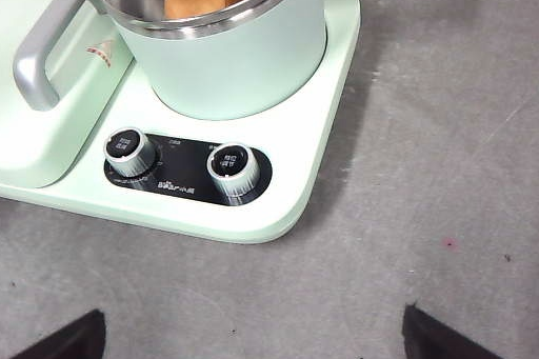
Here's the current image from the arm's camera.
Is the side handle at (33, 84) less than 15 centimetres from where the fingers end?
Nope.

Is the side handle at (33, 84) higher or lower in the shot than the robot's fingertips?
Higher.

